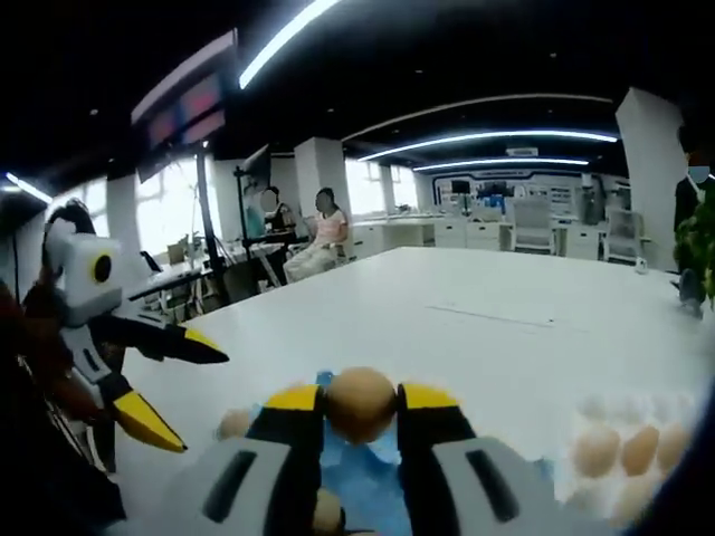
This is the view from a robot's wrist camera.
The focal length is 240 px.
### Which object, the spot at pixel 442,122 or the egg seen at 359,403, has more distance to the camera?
spot at pixel 442,122

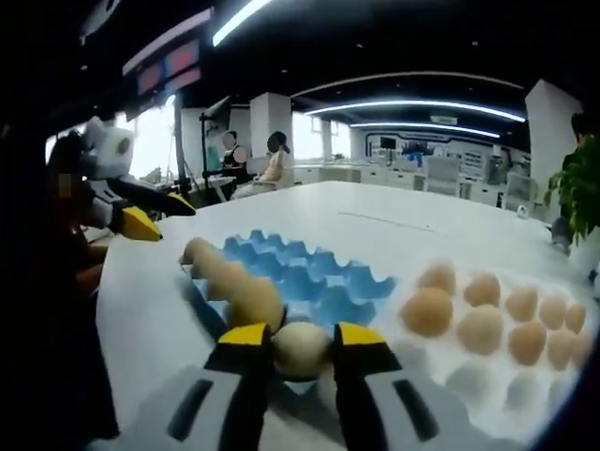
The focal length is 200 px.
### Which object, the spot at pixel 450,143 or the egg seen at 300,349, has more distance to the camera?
spot at pixel 450,143

